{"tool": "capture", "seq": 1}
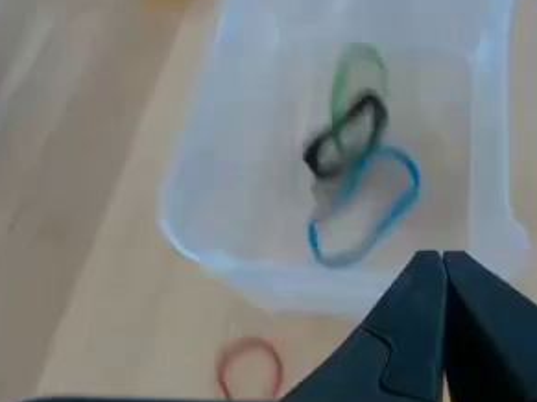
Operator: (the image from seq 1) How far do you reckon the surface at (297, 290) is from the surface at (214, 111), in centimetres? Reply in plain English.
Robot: About 12.1 cm, straight-line.
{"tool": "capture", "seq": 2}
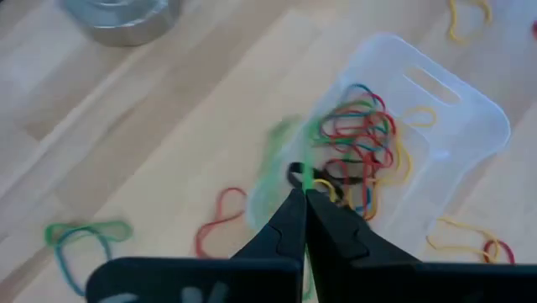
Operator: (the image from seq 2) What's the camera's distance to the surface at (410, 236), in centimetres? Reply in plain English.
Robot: Around 28.2 cm.
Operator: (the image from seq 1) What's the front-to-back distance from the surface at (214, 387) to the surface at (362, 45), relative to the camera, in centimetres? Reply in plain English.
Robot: The surface at (362, 45) sits 8.1 cm further back.
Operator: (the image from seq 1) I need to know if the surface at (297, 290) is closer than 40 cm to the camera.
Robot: yes
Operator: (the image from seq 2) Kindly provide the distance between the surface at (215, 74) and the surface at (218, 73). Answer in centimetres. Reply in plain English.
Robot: That's roughly 0.4 cm.
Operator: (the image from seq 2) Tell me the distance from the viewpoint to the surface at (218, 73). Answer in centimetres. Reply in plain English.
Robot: Its depth is about 29.9 cm.
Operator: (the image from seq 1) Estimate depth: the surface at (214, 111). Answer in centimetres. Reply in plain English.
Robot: Around 35.7 cm.
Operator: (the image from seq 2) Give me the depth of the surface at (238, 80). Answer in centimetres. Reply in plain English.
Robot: That's 29.9 cm.
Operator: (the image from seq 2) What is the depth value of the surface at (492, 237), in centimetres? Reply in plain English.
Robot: 28.6 cm or so.
